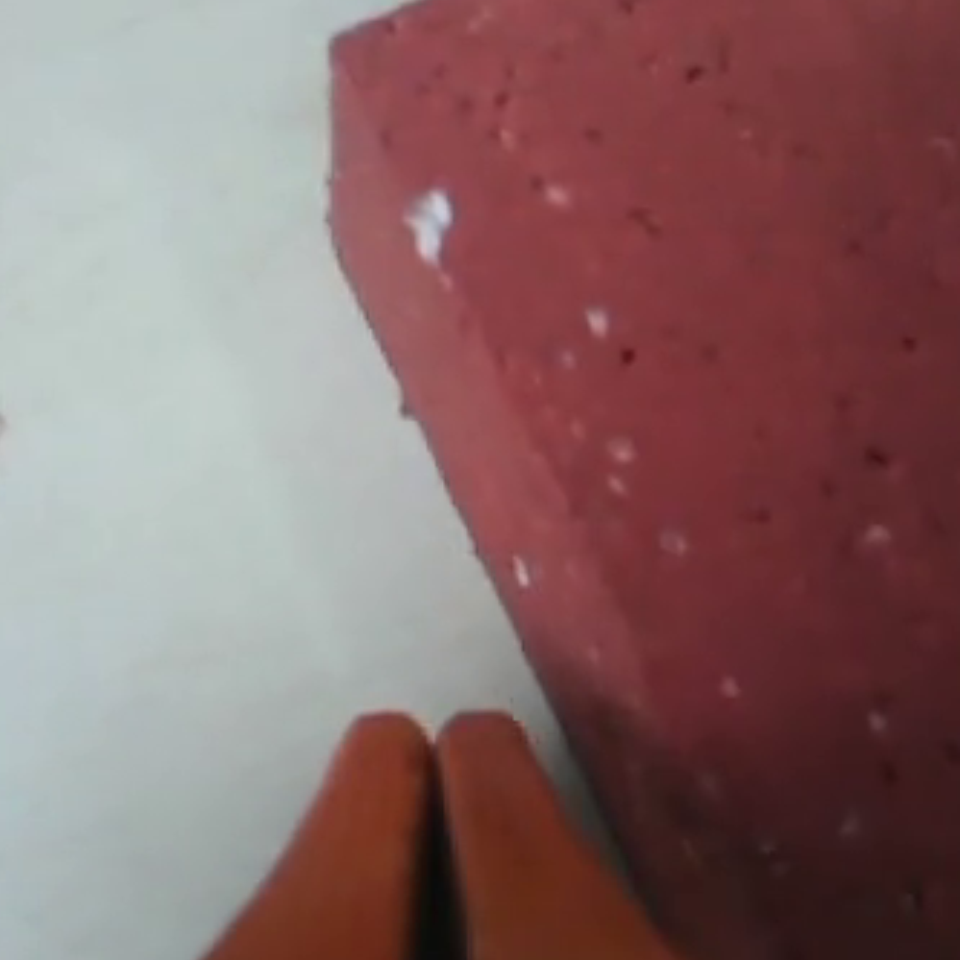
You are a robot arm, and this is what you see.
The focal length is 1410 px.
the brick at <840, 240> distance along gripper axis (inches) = 0.5
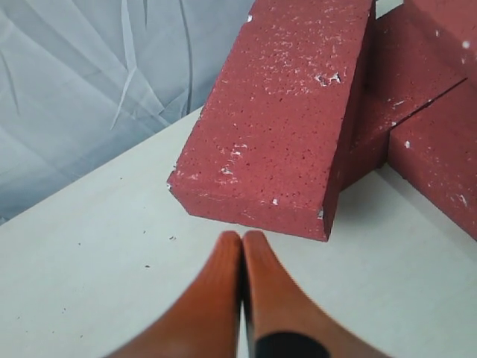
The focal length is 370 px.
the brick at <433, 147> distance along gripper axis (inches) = 6.9
